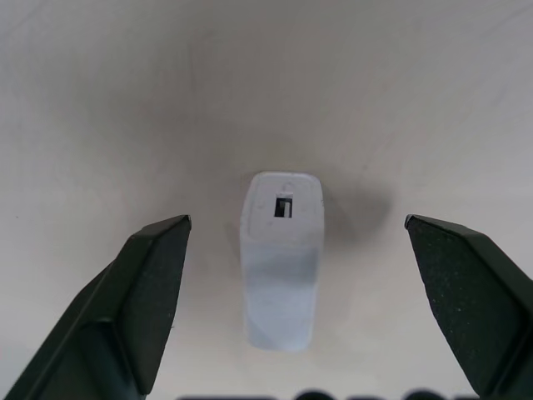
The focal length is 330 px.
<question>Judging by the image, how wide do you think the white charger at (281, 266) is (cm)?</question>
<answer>2.2 cm.</answer>
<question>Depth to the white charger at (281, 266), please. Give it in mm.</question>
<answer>89 mm.</answer>
